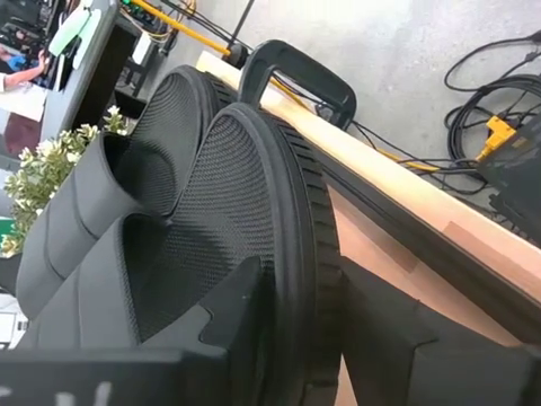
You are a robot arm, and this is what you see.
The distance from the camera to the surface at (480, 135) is 108 centimetres.
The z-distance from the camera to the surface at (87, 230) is 18 centimetres.
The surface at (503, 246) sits 22 centimetres from the camera.
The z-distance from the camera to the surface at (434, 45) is 128 centimetres.
